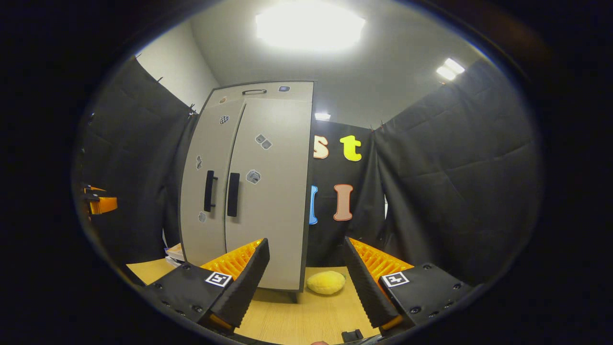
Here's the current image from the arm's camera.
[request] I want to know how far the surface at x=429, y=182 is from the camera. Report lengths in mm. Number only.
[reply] 642
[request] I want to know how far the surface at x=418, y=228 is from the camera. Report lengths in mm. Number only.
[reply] 666
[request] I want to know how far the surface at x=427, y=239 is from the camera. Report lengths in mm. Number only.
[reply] 575
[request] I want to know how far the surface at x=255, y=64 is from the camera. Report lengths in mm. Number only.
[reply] 1496
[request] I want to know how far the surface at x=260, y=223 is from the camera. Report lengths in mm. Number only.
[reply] 387
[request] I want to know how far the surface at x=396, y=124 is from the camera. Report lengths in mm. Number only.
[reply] 980
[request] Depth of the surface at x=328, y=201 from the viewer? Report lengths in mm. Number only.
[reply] 1053
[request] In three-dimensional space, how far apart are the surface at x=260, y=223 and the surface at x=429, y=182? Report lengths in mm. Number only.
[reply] 847
